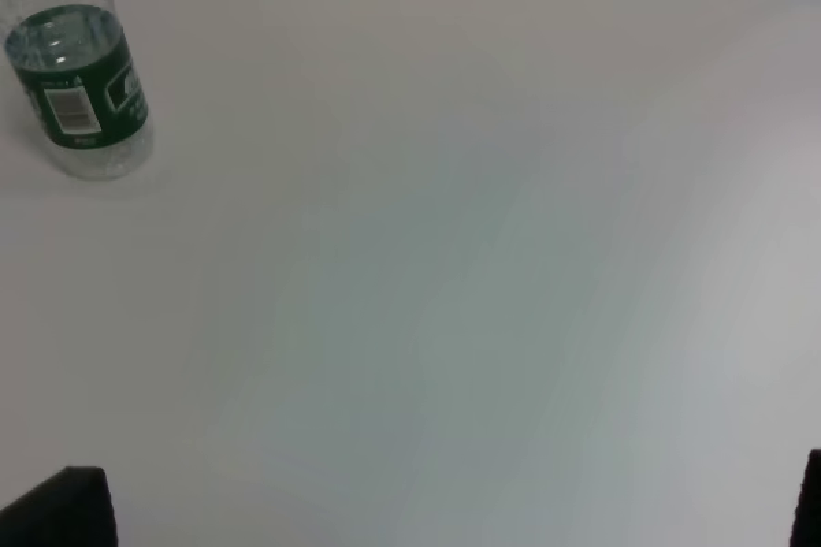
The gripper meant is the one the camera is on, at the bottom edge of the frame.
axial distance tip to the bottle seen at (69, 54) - 0.286 metres
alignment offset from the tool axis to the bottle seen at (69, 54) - left 0.154 metres; up 0.043 metres
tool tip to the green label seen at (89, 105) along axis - 0.299 metres
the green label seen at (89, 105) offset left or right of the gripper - left 0.154 metres
